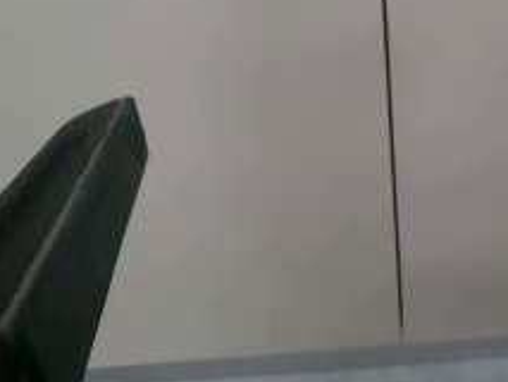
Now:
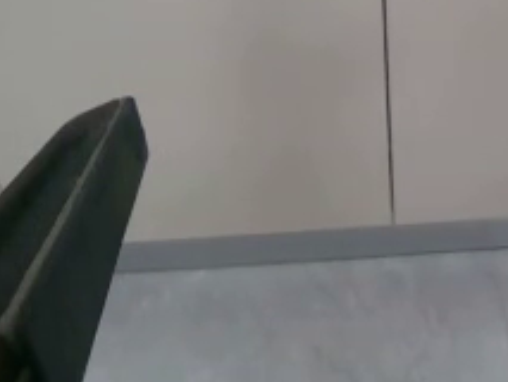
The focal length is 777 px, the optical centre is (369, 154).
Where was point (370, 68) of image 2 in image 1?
[374, 185]
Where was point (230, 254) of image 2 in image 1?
[216, 364]
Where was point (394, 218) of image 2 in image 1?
[404, 337]
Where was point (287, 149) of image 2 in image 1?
[276, 271]
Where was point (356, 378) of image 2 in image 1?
out of view
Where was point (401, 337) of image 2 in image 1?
out of view
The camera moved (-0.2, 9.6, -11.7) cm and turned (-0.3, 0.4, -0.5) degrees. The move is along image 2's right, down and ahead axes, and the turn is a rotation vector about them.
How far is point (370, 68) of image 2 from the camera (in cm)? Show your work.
Match in image 1: (374, 185)
Lens distortion: small
Without the rotation = (374, 185) rotated by (0.3, -0.4, 0.5) degrees = (368, 181)
Shift in y = 181 - 68 = 113 px
Pixels from centre = 181 - 154 = 27 px
Depth = (focal length * move down - pixels from centre * move ahead) / shift = (777 * 9.6 - 27 * (-11.7)) / 113 = (7459.2 - (-315.9)) / 113 = 7775.1 / 113 = 68.8 cm
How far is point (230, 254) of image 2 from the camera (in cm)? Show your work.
Match in image 1: (216, 364)
Lens distortion: small
Without the rotation = (216, 364) rotated by (0.3, -0.4, 0.5) degrees = (209, 359)
Shift in y = 359 - 254 = 105 px
Pixels from centre = 359 - 154 = 205 px
Depth = (focal length * move down - pixels from centre * move ahead) / shift = (777 * 9.6 - 205 * (-11.7)) / 105 = (7459.2 - (-2398.5)) / 105 = 9857.7 / 105 = 93.9 cm
